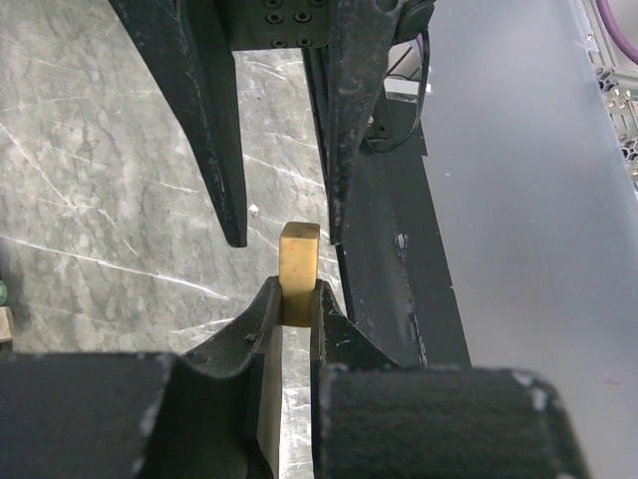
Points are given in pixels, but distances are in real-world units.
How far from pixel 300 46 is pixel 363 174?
250 millimetres

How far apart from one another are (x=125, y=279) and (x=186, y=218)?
2.66 inches

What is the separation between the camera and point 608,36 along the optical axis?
0.65 m

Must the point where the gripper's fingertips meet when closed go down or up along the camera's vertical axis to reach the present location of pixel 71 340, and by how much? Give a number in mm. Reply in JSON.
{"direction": "down", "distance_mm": 51}

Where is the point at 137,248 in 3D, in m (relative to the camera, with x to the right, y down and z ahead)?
(-0.140, 0.005, 0.302)

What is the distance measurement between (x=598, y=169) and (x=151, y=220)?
0.59m

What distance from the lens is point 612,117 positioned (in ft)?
1.98

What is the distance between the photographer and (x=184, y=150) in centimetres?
33.6

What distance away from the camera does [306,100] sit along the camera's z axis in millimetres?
398

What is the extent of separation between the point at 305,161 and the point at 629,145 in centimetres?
54.3

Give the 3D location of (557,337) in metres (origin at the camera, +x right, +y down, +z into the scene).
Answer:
(0.274, 0.109, 0.440)

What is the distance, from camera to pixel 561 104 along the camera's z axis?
1.844 feet

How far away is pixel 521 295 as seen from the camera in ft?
1.43

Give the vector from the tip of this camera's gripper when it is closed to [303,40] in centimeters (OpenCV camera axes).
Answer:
(0.0, -9.5, 0.0)

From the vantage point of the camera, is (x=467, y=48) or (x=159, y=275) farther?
(x=467, y=48)

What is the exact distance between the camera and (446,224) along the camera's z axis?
16.58 inches

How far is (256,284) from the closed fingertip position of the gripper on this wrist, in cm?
18.7

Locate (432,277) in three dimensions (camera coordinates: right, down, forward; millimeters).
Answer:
(116, 36, 396)

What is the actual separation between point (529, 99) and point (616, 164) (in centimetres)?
17.6

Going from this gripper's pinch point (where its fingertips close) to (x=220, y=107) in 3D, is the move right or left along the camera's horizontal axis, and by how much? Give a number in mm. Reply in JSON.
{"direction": "left", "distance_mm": 23}

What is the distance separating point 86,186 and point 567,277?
1.710ft

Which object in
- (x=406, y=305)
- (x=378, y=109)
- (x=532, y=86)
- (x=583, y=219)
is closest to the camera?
(x=406, y=305)

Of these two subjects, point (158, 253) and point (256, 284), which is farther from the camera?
point (256, 284)

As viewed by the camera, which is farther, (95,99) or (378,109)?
(378,109)

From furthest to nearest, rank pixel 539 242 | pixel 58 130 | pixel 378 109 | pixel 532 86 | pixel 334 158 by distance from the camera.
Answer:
pixel 532 86 > pixel 539 242 > pixel 378 109 > pixel 58 130 > pixel 334 158

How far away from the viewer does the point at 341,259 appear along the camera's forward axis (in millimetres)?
365

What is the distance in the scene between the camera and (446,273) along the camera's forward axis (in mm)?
404
